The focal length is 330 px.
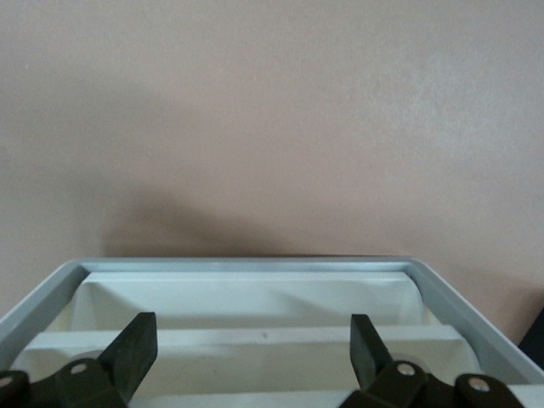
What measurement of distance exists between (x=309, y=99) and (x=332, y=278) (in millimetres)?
134

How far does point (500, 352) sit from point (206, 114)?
0.231 metres

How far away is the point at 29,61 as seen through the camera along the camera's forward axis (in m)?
0.219

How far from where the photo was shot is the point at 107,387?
0.301ft

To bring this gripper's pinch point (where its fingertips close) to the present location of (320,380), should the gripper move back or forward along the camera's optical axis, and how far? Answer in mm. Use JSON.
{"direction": "forward", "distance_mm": 34}

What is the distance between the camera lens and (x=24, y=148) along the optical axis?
0.237 metres

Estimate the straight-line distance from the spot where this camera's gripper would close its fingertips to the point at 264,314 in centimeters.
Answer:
9.5

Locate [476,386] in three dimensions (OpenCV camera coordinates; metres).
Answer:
(0.058, 0.052, 0.095)

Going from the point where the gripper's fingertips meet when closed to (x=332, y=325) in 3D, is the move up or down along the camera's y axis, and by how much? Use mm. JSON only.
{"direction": "down", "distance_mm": 32}

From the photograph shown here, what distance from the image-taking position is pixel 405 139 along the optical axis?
9.67 inches

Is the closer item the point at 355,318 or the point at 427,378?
the point at 427,378

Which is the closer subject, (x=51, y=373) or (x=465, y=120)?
(x=51, y=373)

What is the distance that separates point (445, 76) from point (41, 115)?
0.288m

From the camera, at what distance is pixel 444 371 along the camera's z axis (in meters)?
0.198

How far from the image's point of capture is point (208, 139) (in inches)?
9.46

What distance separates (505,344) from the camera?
179mm

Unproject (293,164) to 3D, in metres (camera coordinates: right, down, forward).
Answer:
(0.014, -0.032, 0.248)

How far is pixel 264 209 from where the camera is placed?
0.849 feet

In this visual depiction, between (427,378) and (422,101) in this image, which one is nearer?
(427,378)

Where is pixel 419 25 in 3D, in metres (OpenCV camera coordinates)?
(0.098, -0.123, 0.221)

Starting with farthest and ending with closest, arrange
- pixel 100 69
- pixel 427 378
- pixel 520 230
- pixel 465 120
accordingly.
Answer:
pixel 520 230
pixel 465 120
pixel 100 69
pixel 427 378

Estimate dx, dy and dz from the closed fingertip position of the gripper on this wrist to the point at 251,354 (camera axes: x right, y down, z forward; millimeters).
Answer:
(-3, 20, 20)

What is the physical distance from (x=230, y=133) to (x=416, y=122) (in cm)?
13.7

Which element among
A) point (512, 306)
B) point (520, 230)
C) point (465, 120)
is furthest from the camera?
point (512, 306)

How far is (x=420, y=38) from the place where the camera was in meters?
0.224

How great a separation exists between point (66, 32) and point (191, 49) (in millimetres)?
81

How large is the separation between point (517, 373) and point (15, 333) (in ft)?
0.865
